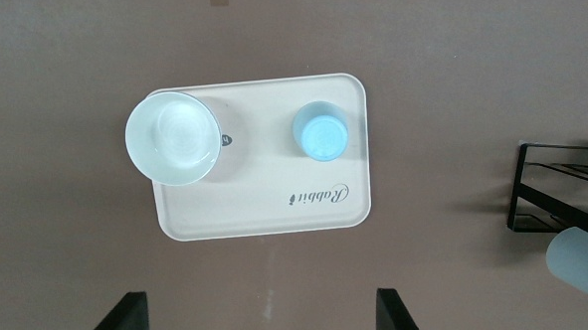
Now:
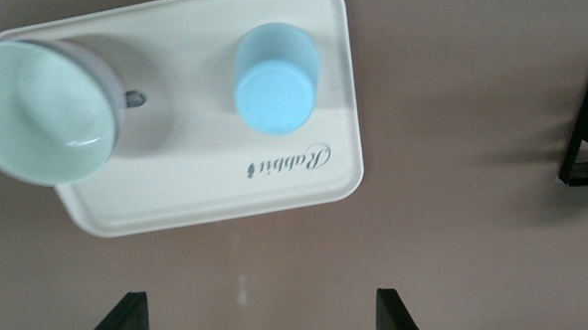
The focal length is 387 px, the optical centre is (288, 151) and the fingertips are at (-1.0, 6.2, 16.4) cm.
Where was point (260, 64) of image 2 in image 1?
[318, 117]
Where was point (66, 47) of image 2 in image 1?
[198, 99]
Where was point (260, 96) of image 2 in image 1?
[317, 134]
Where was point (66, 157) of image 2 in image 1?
[174, 171]
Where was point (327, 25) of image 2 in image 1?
[353, 106]
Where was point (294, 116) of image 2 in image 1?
[335, 150]
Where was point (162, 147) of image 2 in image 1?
[234, 177]
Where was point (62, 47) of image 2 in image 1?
[196, 98]
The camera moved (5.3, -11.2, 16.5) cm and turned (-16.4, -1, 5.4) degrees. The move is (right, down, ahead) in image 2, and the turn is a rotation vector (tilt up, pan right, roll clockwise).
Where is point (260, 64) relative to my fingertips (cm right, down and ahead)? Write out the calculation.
Match in image 1: (318, 117)
Lens distortion: small
Without the rotation = (318, 117) rotated by (16.4, 1, -5.4) degrees = (318, -4)
Parallax in y = -4 - 64 = -68 px
Pixels from centre = -4 - 151 = -155 px
Depth = (focal length * move down - pixels from centre * move ahead) / parallax = (387 * (-11.2) - (-155) * 16.5) / (-68) = (-4334.4 - (-2557.5)) / (-68) = -1776.9 / (-68) = 26.1 cm
Right of the camera = (x - centre x) * depth / focal length = (260 - 288) * 26.1 / 387 = -1.9 cm
Down from the camera = (y - centre y) * depth / focal length = (64 - 151) * 26.1 / 387 = -5.9 cm
From the fingertips = (right, down, depth) - fingertips = (-1.9, -5.9, 26.1) - (-1.0, 6.2, 16.4) = (-0.9, -12.1, 9.7) cm
If I closed now, would that point be between the fingertips? no
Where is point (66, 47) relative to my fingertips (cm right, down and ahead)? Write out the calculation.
Match in image 1: (198, 99)
Lens distortion: small
Without the rotation = (198, 99) rotated by (16.4, 1, -5.4) degrees = (188, -12)
Parallax in x = 188 - 66 = 122 px
Pixels from centre = 188 - 288 = -100 px
Depth = (focal length * move right - pixels from centre * move ahead) / parallax = (387 * 5.3 - (-100) * 16.5) / 122 = (2051.1 - (-1650)) / 122 = 3701.1 / 122 = 30.3 cm
Right of the camera: about -17.6 cm
Down from the camera: about -8.3 cm
From the fingertips = (right, down, depth) - fingertips = (-17.6, -8.3, 30.3) - (-1.0, 6.2, 16.4) = (-16.6, -14.5, 13.9) cm
If I closed now, would that point be between the fingertips? no
